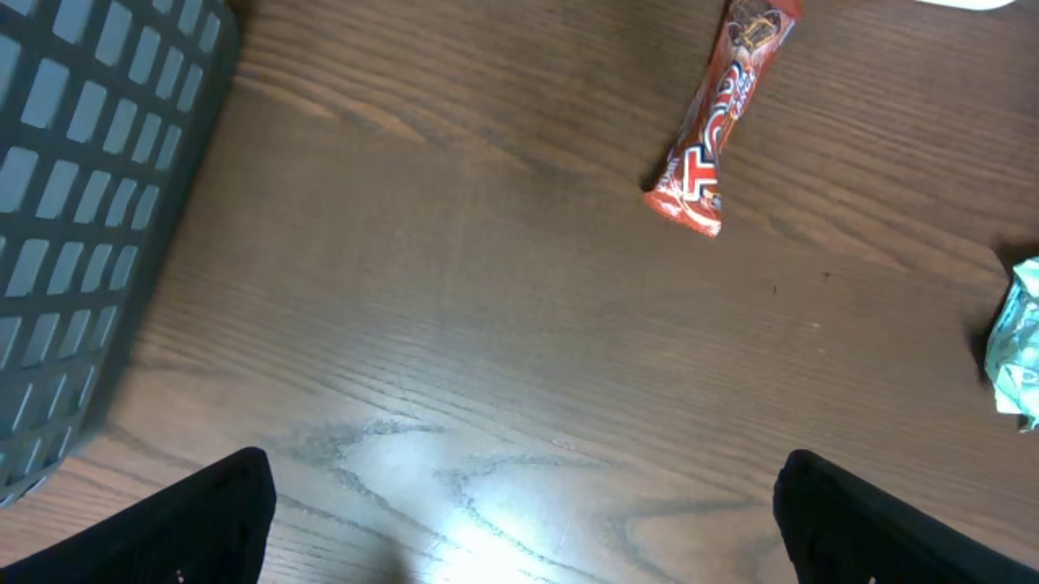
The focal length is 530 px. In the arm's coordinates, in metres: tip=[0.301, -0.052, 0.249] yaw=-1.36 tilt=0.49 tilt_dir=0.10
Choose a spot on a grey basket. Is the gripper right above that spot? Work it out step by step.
Grey basket: pixel (117, 65)
Going straight down, the gripper lands at: (499, 352)
Offset right in the picture ≈ -0.177 m
Offset up in the picture ≈ 0.139 m
Picture right, in the arm's axes = (cos(yaw), sin(yaw)) = (cos(-1.36), sin(-1.36)) = (0.209, -0.978)
Picture up, in the arm's axes = (-sin(yaw), cos(yaw)) = (0.978, 0.209)
Move = offset right * picture right + offset up * picture up = -0.177 * (0.209, -0.978) + 0.139 * (0.978, 0.209) = (0.099, 0.202) m
Target = tip + move = (0.301, -0.052) + (0.099, 0.202) = (0.400, 0.150) m
Length of the move = sqrt(0.099^2 + 0.202^2) = 0.225 m
Lined up (within 0.02 m)? 0.225 >= 0.02, so no
